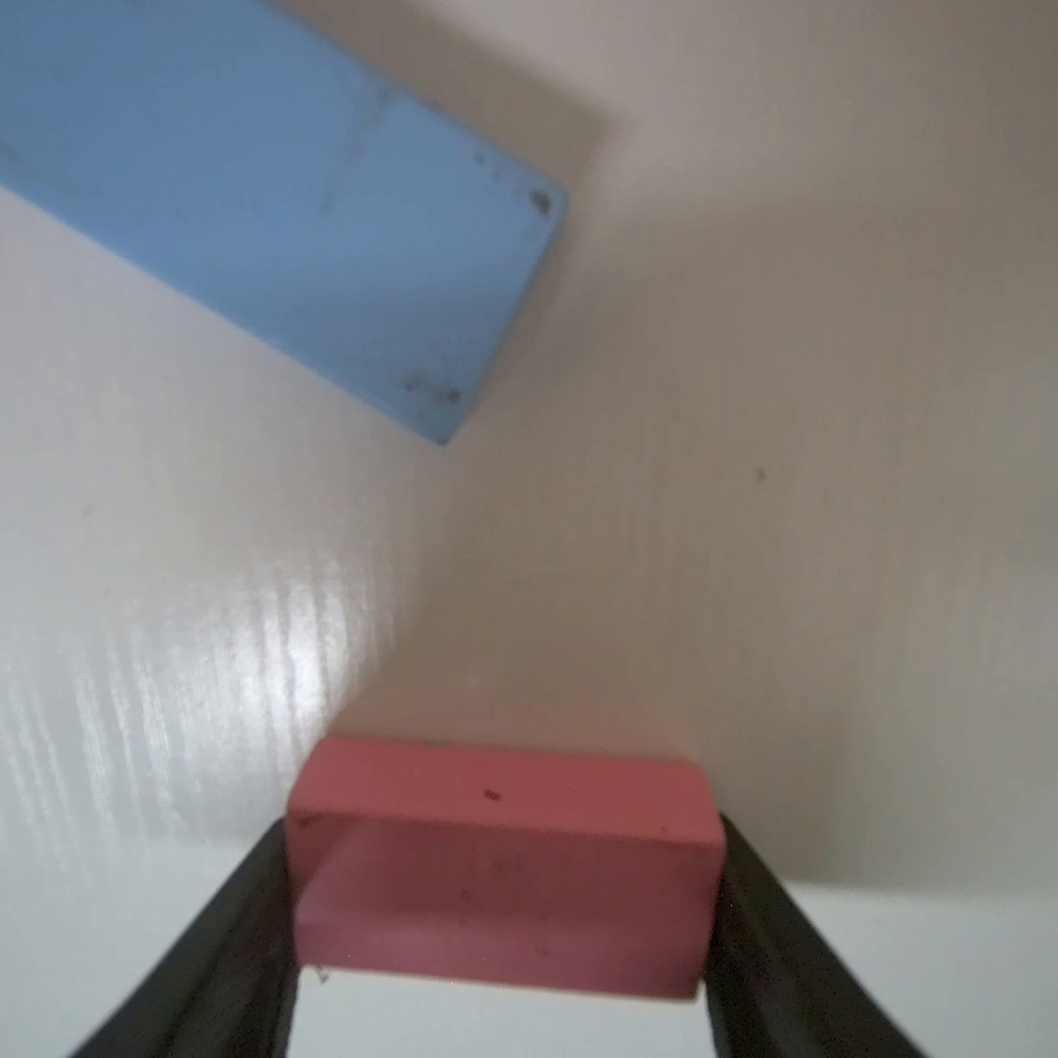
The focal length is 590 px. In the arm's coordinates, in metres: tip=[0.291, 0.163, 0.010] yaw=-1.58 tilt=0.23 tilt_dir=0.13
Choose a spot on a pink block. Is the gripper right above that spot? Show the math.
Pink block: at (500, 786)
Going straight down, the gripper lands at: (492, 861)
Gap right in the image: about 0.001 m
Gap up in the image: about 0.019 m
Image right, in the arm's axes = (cos(yaw), sin(yaw)) = (cos(-1.58), sin(-1.58)) = (-0.009, -1.000)
Image up, in the arm's axes = (-sin(yaw), cos(yaw)) = (1.000, -0.009)
Move = gap right * image right + gap up * image up = 0.001 * (-0.009, -1.000) + 0.019 * (1.000, -0.009) = (0.019, -0.001) m
Goal = tip + move = (0.291, 0.163) + (0.019, -0.001) = (0.310, 0.162) m
Distance to move = sqrt(0.019^2 + (-0.001)^2) = 0.019 m
Lined up (within 0.02 m)? 0.019 < 0.02, so yes
